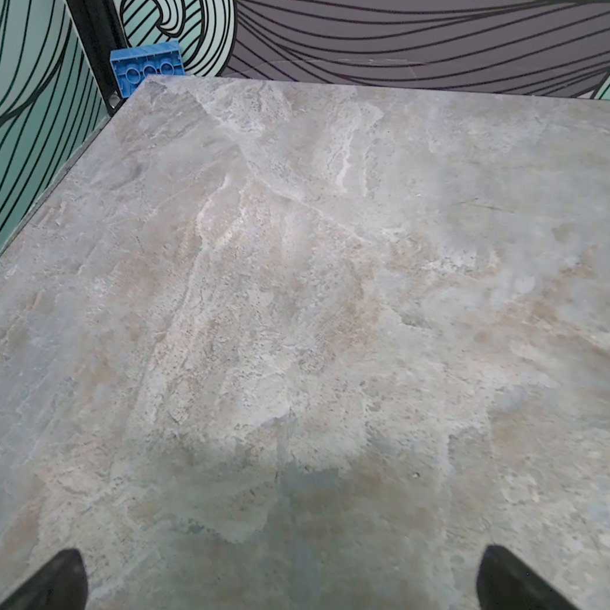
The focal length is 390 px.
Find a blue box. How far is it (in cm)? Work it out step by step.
Position in the image: (138, 62)
Endpoints: (114, 75), (181, 64)
Apparent size = √((181 - 114)² + (75 - 64)²) = 68 px
Real size ≈ 6.6 cm
Depth = focal length × real size / apparent size = 390 × 6.6 / 68 = 37.9 cm
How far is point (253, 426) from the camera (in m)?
0.18
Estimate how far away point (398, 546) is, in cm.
14.9
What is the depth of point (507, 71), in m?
0.34
